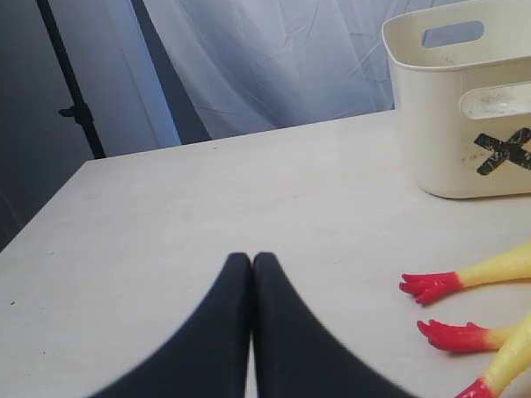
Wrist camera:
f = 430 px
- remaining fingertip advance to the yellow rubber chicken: 7.3 in
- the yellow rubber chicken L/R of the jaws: Right
